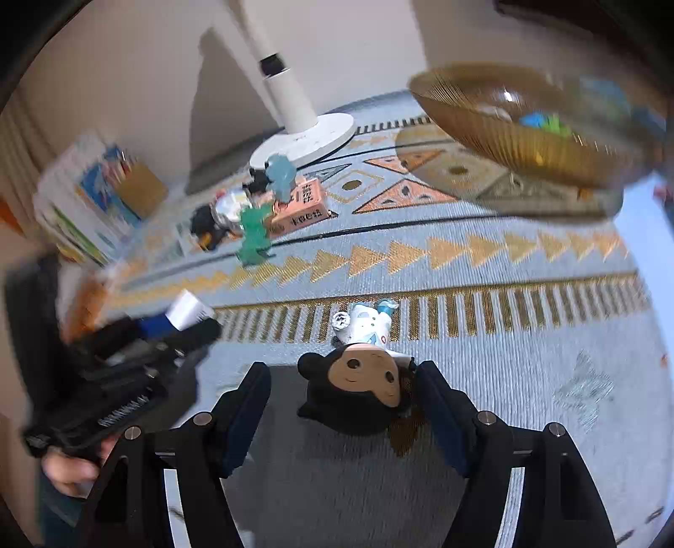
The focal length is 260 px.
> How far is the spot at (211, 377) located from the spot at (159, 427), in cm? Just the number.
7.5
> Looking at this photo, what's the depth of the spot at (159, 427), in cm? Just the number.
15.5
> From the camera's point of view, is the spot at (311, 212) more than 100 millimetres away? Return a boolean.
true
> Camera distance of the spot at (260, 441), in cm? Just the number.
12.9
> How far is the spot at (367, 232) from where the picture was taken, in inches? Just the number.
7.3
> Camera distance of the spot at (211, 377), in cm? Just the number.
16.4
